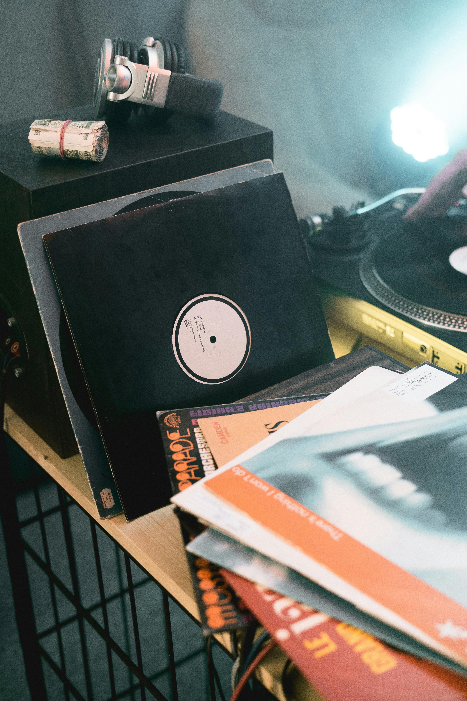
Operator: To pick up the vinyl record at column 186, row 314, how wide is it across?
Robot: The vinyl record at column 186, row 314: about 33.7 cm.
Operator: The roll of dollar bill at column 72, row 139: how long?
Robot: Approximately 8.4 cm.
Operator: The headphone ear cup at column 124, row 106 length?
Robot: Roughly 9.9 cm at its longest.
Operator: Roughly how long would you say the record album cover at column 59, row 319 is?
Robot: Around 33.6 cm, longest side.
